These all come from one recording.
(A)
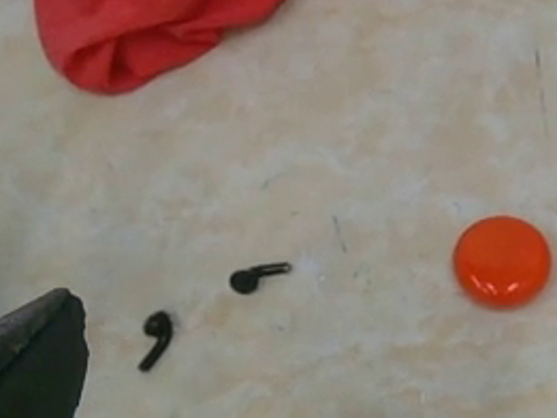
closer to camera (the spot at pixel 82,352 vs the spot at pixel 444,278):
the spot at pixel 82,352
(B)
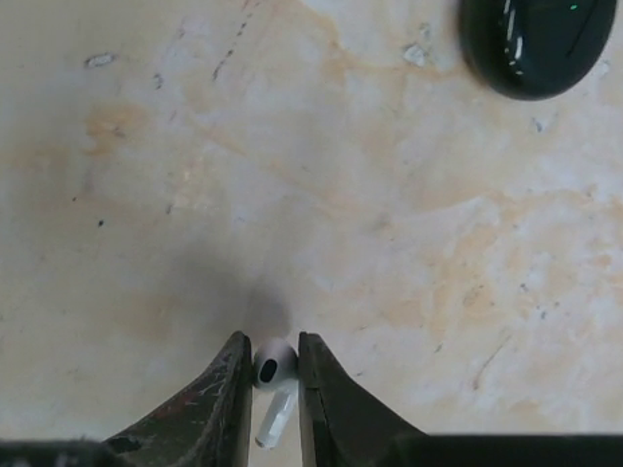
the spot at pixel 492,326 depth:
20.1 cm
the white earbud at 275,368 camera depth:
14.4 cm
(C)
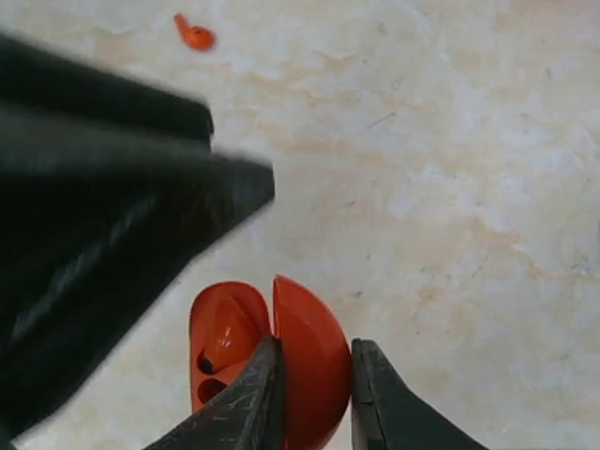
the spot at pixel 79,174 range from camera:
9.9 cm
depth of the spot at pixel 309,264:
35.7 cm
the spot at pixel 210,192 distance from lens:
12.6 cm
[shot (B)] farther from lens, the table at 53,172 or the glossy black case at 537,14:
the glossy black case
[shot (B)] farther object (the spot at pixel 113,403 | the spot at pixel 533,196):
the spot at pixel 533,196
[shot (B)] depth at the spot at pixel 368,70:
14.8 cm
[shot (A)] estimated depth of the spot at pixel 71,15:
55.1 cm
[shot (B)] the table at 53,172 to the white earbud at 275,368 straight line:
7.5 cm
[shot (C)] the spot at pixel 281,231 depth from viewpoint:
36.4 cm
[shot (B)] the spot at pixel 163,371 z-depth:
14.1 cm
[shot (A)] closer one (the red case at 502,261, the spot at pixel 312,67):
the red case at 502,261
